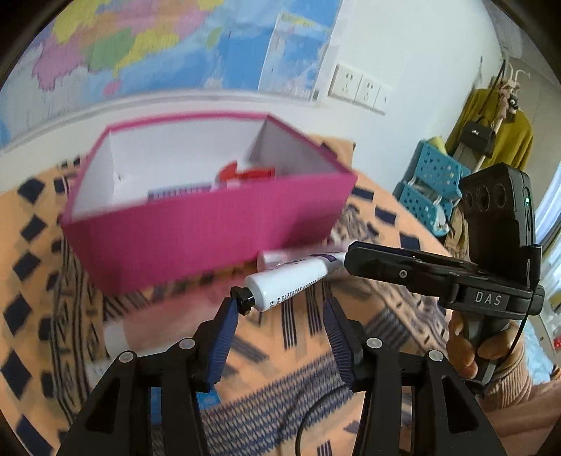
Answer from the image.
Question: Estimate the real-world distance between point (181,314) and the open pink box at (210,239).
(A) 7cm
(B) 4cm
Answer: A

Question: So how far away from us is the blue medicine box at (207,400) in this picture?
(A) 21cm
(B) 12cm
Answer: B

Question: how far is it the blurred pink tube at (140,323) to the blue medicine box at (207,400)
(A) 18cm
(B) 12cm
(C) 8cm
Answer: C

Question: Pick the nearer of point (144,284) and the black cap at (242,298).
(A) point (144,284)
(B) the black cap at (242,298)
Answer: B

